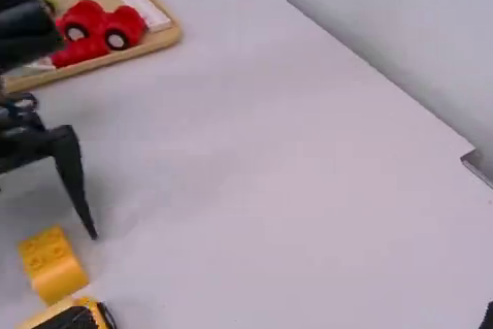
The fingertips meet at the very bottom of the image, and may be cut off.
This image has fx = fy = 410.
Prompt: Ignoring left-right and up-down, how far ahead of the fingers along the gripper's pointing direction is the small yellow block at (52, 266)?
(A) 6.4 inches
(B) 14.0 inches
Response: (A) 6.4 inches

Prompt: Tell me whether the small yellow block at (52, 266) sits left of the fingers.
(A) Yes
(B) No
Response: (A) Yes

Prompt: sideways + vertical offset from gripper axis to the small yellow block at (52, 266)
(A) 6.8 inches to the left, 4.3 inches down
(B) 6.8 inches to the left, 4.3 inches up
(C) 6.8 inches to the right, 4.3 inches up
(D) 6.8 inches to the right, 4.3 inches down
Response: (A) 6.8 inches to the left, 4.3 inches down

